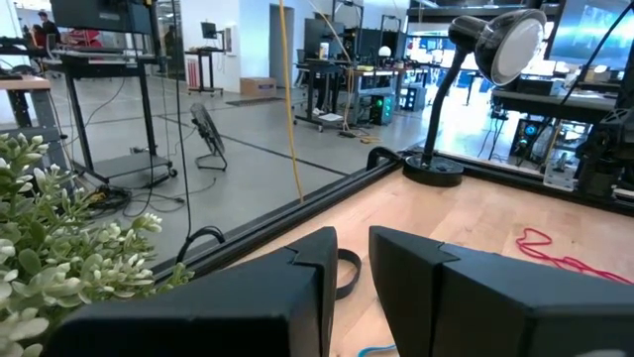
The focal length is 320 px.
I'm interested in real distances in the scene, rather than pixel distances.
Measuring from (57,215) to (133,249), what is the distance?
0.137 feet

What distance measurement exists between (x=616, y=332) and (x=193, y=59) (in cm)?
575.0

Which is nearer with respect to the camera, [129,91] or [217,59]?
[129,91]

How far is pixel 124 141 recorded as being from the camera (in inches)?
121.04

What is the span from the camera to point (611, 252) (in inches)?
17.87

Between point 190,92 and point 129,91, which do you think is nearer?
point 129,91

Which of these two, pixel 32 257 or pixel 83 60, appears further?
pixel 83 60

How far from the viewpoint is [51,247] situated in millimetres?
123

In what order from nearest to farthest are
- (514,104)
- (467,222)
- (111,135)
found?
(467,222)
(514,104)
(111,135)

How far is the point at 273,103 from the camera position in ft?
18.585

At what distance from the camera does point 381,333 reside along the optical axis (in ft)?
0.957

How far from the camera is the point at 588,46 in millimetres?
1026

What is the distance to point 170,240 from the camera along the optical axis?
5.901ft

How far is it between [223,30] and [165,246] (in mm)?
4407

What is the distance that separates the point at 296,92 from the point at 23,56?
12.645 ft

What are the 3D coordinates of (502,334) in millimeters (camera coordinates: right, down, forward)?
(25, 21, 44)

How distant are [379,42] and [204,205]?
346.0 centimetres

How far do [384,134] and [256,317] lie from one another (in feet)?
13.979

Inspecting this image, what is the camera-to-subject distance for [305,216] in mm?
476

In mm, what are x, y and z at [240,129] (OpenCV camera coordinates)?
(-1018, -675, 4120)

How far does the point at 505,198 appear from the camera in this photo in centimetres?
61.0

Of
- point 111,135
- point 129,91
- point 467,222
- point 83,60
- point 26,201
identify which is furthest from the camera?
point 129,91

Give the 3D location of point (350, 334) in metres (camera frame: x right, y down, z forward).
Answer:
(0.028, 0.138, 0.289)
